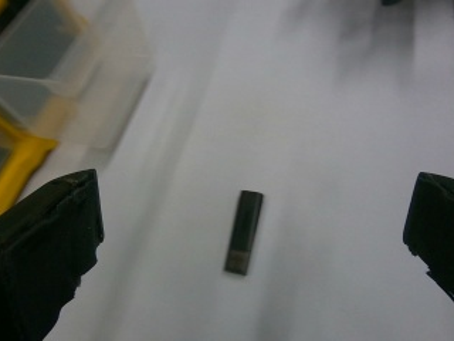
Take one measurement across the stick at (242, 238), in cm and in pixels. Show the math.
Actual size ≈ 6.1 cm
Opposite edges: (235, 273), (252, 191)
Size in pixels = sqrt((252 - 235)^2 + (273 - 191)^2) = 84 px
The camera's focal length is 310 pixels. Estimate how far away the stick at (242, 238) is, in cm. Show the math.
Depth = focal length * actual size / size in pixels = 310 * 6.1 / 84 = 22.5 cm
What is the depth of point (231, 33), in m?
0.338
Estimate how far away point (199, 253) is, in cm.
22.6
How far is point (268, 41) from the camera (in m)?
0.323
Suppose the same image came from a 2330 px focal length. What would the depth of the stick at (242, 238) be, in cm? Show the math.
Depth = focal length * actual size / size in pixels = 2330 * 6.1 / 84 = 169.2 cm
